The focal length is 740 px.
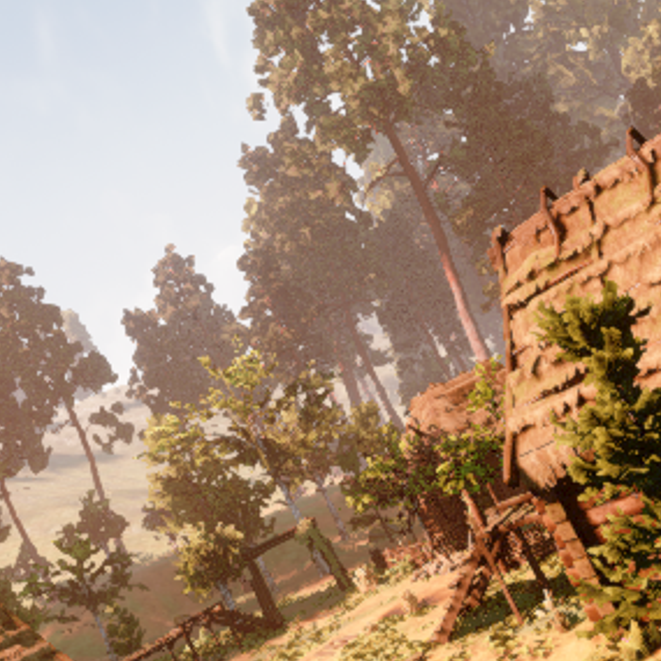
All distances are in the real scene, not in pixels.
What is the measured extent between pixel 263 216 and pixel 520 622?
219 feet

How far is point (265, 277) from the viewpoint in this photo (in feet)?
234

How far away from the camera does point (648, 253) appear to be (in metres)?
13.9

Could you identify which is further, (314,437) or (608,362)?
(314,437)

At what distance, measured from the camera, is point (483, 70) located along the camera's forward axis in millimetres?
68465

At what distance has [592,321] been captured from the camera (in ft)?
33.5

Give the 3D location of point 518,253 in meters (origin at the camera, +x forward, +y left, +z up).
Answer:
(16.95, -4.06, 1.53)

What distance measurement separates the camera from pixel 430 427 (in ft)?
100.0

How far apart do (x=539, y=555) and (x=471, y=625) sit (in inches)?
181

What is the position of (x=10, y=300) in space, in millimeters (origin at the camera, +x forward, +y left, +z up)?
(65653, 28414, 2362)

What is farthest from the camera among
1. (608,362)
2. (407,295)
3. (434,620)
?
(407,295)

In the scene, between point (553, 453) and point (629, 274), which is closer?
point (553, 453)

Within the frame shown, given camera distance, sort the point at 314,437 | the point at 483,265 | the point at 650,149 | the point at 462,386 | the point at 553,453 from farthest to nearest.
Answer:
1. the point at 483,265
2. the point at 314,437
3. the point at 462,386
4. the point at 650,149
5. the point at 553,453

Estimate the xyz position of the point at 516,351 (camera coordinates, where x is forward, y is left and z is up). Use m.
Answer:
(15.26, -3.70, -0.52)

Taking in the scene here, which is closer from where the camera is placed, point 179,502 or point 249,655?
point 249,655

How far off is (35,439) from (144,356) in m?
14.5

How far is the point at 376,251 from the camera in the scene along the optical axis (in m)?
80.0

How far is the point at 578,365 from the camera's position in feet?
44.1

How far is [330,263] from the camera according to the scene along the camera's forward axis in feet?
264

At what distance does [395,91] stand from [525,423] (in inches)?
2236

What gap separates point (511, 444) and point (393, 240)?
225 feet

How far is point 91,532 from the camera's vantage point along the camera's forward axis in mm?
56937

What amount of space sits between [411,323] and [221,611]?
5304 centimetres
